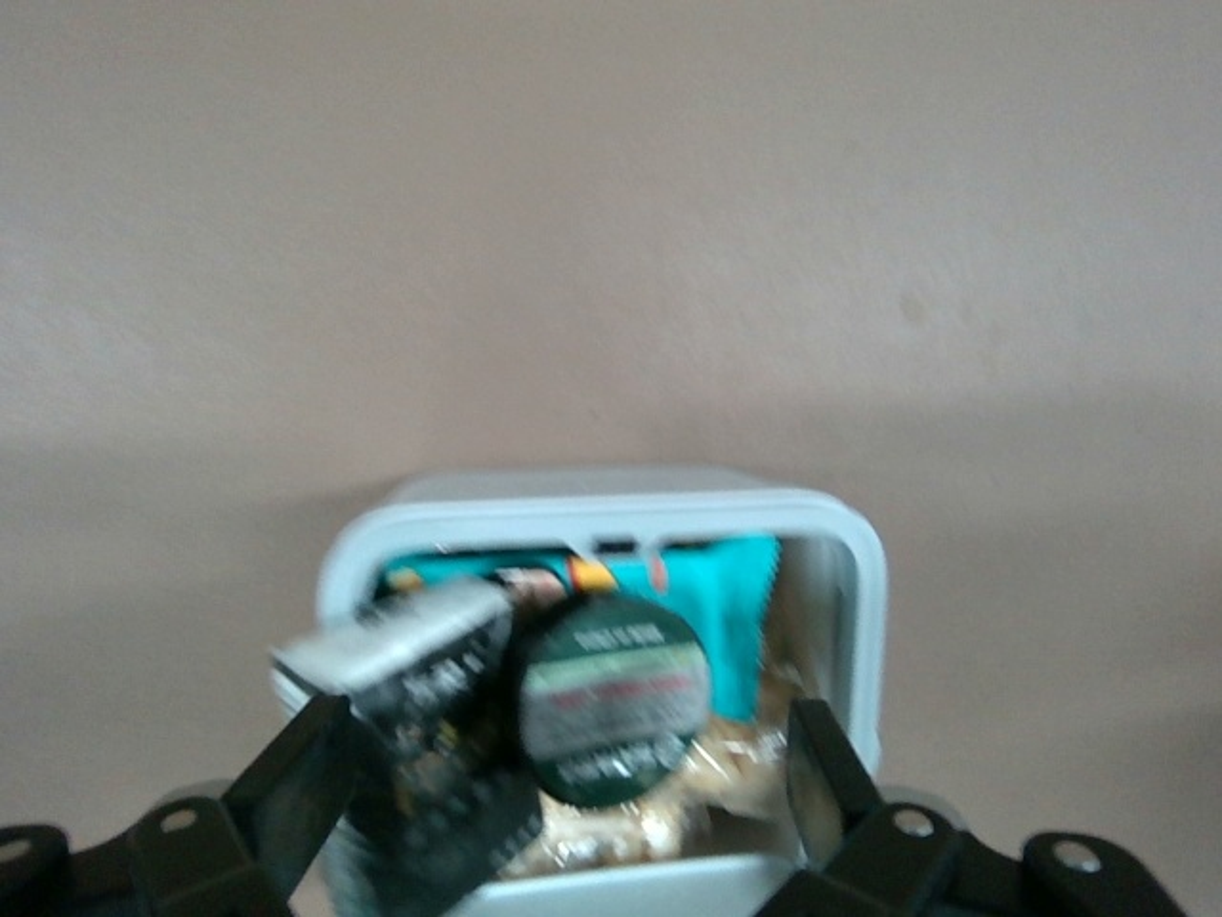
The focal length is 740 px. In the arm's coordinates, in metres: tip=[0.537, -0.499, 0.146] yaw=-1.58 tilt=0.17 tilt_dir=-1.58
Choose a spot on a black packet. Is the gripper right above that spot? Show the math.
Black packet: pixel (430, 747)
Spot straight below the gripper: (563, 716)
Error right in the image ≈ -0.031 m
Error up in the image ≈ -0.001 m
Image right, in the arm's axes = (cos(yaw), sin(yaw)) = (cos(-1.58), sin(-1.58)) = (-0.009, -1.000)
Image up, in the arm's axes = (-sin(yaw), cos(yaw)) = (1.000, -0.009)
Move = error right × image right + error up × image up = -0.031 × (-0.009, -1.000) + (-0.001) × (1.000, -0.009) = (-0.001, 0.031) m
New position = tip + move = (0.537, -0.499) + (-0.001, 0.031) = (0.536, -0.468) m
Length of the move = √((-0.001)² + 0.031²) = 0.031 m
Lined up (within 0.02 m)? 0.031 ≥ 0.02, so no
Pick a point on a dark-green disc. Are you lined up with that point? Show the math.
Dark-green disc: pixel (611, 696)
Spot straight below the gripper: (563, 716)
Error right in the image ≈ 0.013 m
Error up in the image ≈ 0.002 m
Image right, in the arm's axes = (cos(yaw), sin(yaw)) = (cos(-1.58), sin(-1.58)) = (-0.009, -1.000)
Image up, in the arm's axes = (-sin(yaw), cos(yaw)) = (1.000, -0.009)
Move = error right × image right + error up × image up = 0.013 × (-0.009, -1.000) + 0.002 × (1.000, -0.009) = (0.002, -0.013) m
New position = tip + move = (0.537, -0.499) + (0.002, -0.013) = (0.539, -0.512) m
Length of the move = √(0.002² + (-0.013)²) = 0.013 m
Lined up (within 0.02 m)? 0.013 < 0.02, so yes
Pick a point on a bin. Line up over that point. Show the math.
Bin: pixel (848, 572)
Spot straight below the gripper: (563, 716)
Error right in the image ≈ 0.083 m
Error up in the image ≈ 0.028 m
Image right, in the arm's axes = (cos(yaw), sin(yaw)) = (cos(-1.58), sin(-1.58)) = (-0.009, -1.000)
Image up, in the arm's axes = (-sin(yaw), cos(yaw)) = (1.000, -0.009)
Move = error right × image right + error up × image up = 0.083 × (-0.009, -1.000) + 0.028 × (1.000, -0.009) = (0.027, -0.083) m
New position = tip + move = (0.537, -0.499) + (0.027, -0.083) = (0.564, -0.582) m
Length of the move = √(0.027² + (-0.083)²) = 0.087 m
Already lined up (within 0.02 m)? 0.087 ≥ 0.02, so no
